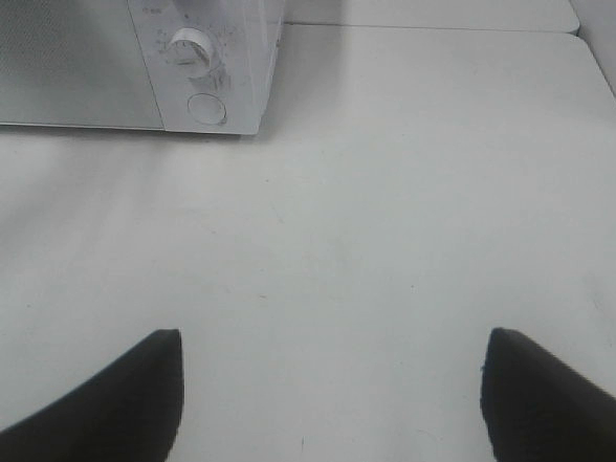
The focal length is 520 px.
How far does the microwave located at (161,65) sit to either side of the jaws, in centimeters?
Something like 14.4 centimeters to the left.

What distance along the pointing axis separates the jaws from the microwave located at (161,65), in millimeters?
Roughly 387 millimeters.

